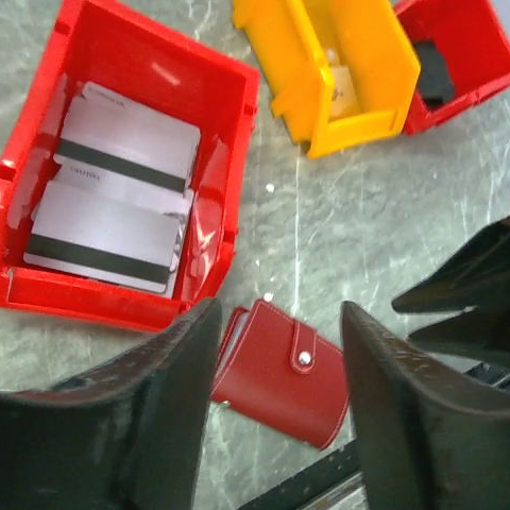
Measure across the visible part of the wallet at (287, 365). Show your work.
True size ≈ 7.6 cm
Edges: (262, 422), (306, 325)
Size in pixels = √((306 - 262)² + (422 - 325)²) = 107 px
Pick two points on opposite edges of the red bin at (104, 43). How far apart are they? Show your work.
True size ≈ 12.1 cm
Edges: (7, 146), (242, 183)
Size in pixels = √((242 - 7)² + (183 - 146)²) = 238 px
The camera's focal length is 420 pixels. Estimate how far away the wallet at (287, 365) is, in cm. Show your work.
Distance from the camera = focal length × true size / size in pixels = 420 × 7.6 / 107 = 29.8 cm
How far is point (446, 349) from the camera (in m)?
0.235
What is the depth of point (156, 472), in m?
0.077
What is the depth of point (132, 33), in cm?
24.9
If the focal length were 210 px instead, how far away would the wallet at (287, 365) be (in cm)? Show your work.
Distance from the camera = focal length × true size / size in pixels = 210 × 7.6 / 107 = 14.9 cm
